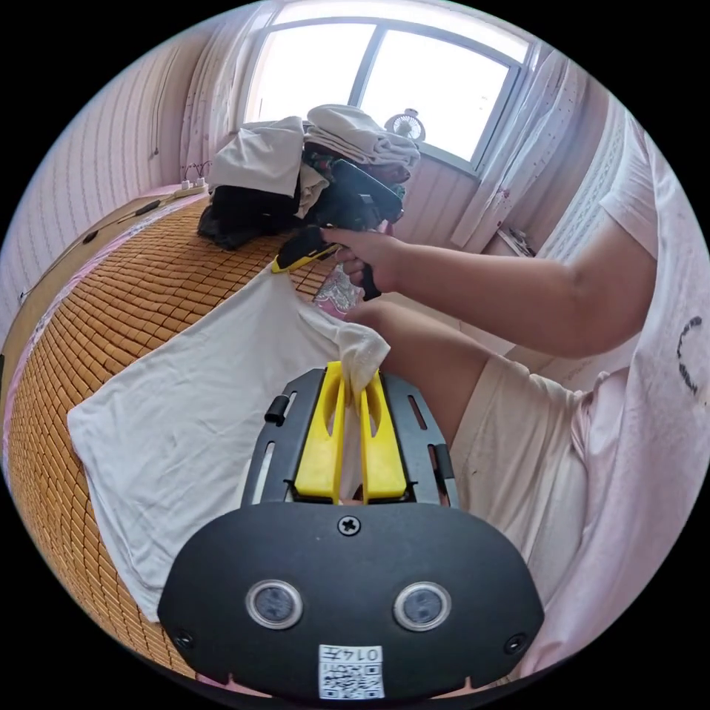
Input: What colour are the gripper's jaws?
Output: Bright yellow
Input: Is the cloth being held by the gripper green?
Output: No, it's white.
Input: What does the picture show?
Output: A person seated by a bed with a woven mat uses hand-held grippers to handle a white cloth, with a pile of folded clothes near a window.
Input: For this photo, is the white short sleeve shirt near x=184, y=422 or pixel x=245, y=225 closer to the camera?
Output: white short sleeve shirt near x=184, y=422
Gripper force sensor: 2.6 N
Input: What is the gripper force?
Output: The gripper force is 2.6 N.
Input: What is the distance between pixel x=407, y=412 and the white short sleeve shirt near x=184, y=422, measured point to point in inches? Roughly is fine.
Output: 10
